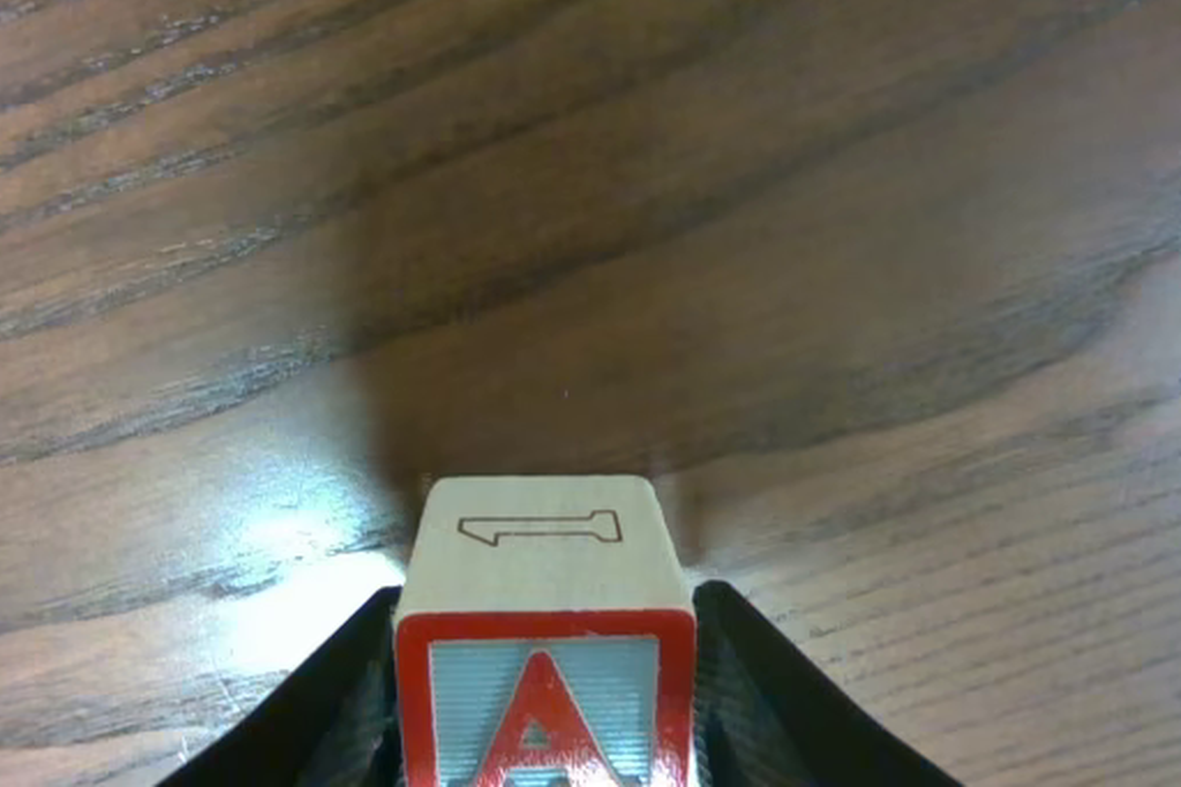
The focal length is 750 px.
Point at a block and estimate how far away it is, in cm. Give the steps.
Pixel: (543, 621)
Endpoints: (395, 631), (693, 631)
Span in the image = 693 - 395 = 298 px
True span ~ 3.0 cm
Distance from the camera = focal length * true span / span in the image = 750 * 3.0 / 298 = 7.6 cm
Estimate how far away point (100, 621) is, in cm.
10.7
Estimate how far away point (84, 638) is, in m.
0.108
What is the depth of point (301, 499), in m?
0.102
